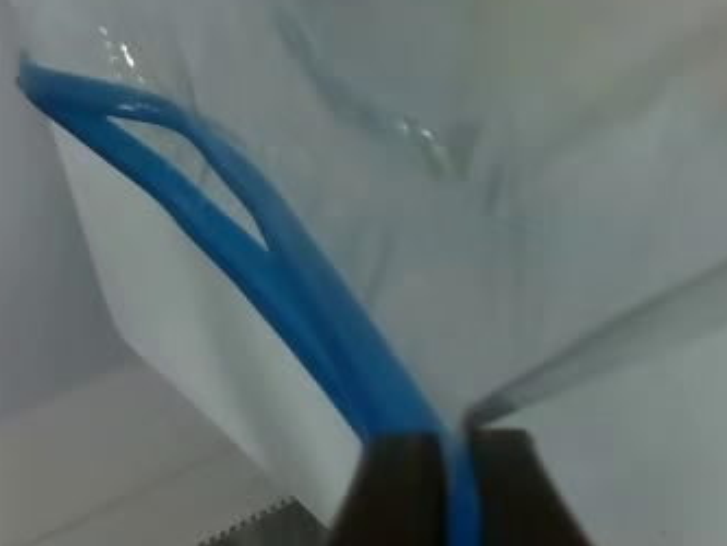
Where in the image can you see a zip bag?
(426, 29)
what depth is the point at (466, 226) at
327 mm
